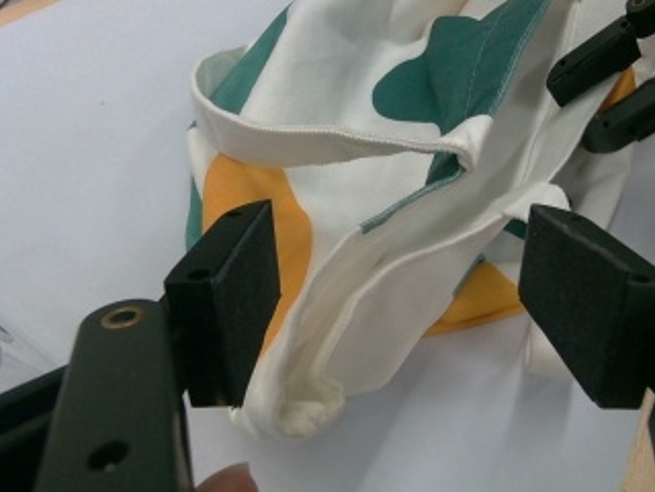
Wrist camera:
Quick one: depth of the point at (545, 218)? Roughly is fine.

~10 cm.

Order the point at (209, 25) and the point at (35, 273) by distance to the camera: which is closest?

The point at (35, 273).

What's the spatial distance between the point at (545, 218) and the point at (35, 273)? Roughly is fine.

~25 cm.

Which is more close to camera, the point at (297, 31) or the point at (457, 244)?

The point at (457, 244).

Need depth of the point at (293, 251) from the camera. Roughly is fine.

~20 cm.

